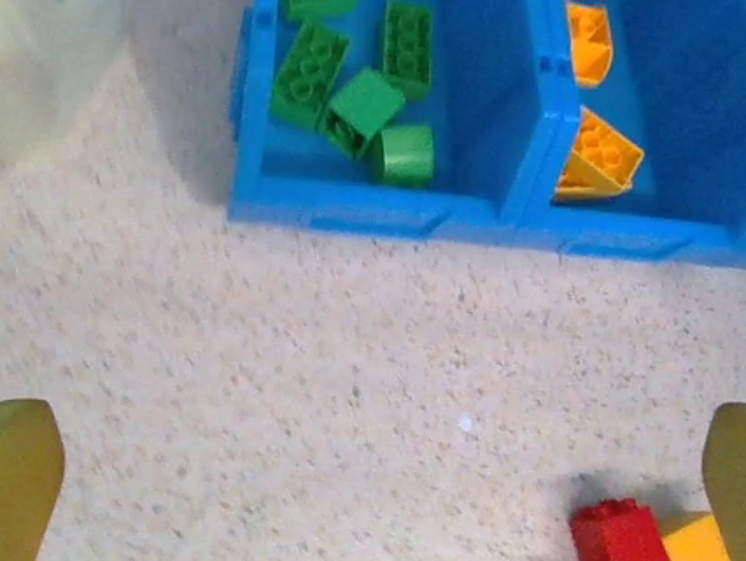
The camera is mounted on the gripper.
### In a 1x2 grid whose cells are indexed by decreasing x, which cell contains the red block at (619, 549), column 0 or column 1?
Column 0

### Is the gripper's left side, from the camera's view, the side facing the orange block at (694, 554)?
No

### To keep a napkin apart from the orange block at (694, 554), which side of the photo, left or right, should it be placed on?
Left

